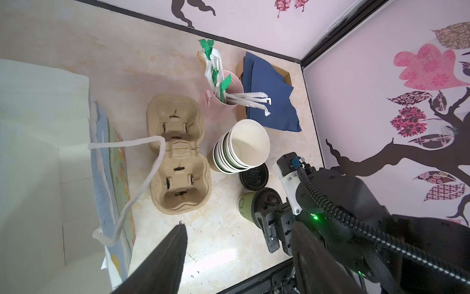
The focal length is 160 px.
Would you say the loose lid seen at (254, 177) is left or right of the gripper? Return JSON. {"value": "right"}
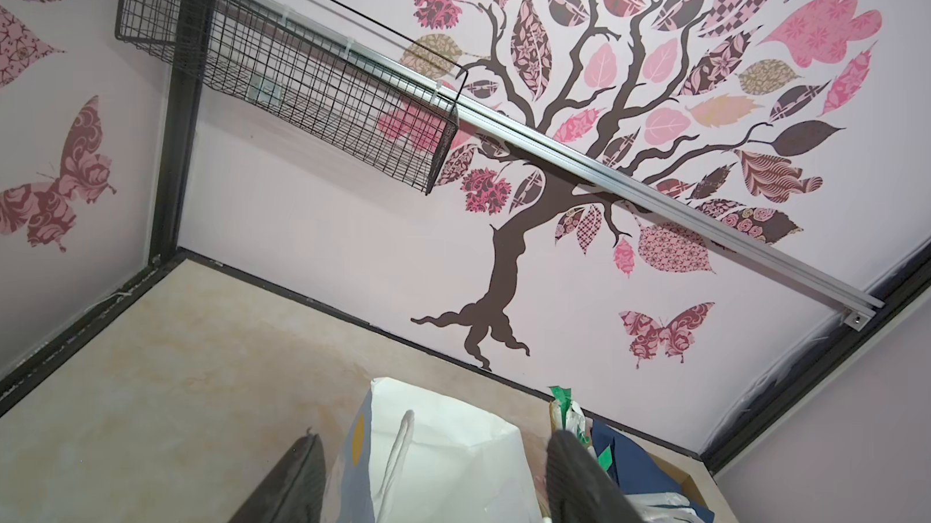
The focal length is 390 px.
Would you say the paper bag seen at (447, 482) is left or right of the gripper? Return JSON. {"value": "right"}
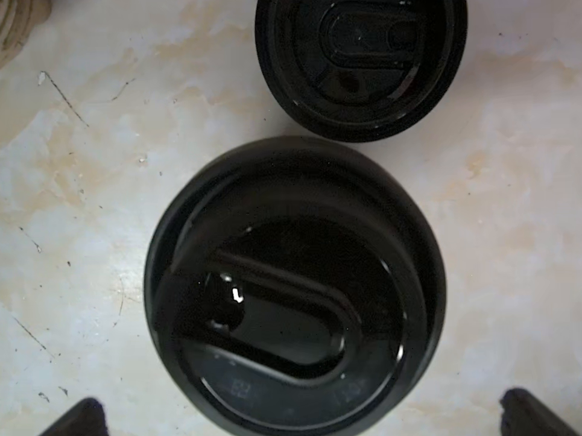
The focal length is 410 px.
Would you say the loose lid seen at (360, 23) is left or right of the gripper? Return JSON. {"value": "right"}
